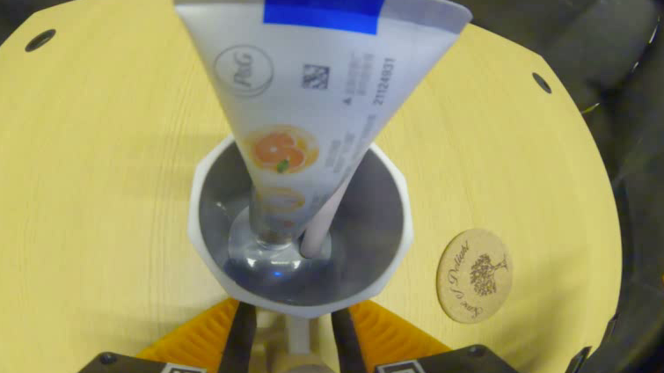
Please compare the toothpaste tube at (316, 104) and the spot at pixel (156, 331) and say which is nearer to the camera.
the toothpaste tube at (316, 104)
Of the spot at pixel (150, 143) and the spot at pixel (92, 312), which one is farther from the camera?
the spot at pixel (150, 143)
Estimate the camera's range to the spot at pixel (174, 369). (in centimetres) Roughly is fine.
6cm
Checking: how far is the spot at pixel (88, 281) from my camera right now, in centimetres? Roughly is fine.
14cm
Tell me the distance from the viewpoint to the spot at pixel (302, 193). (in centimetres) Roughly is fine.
9cm
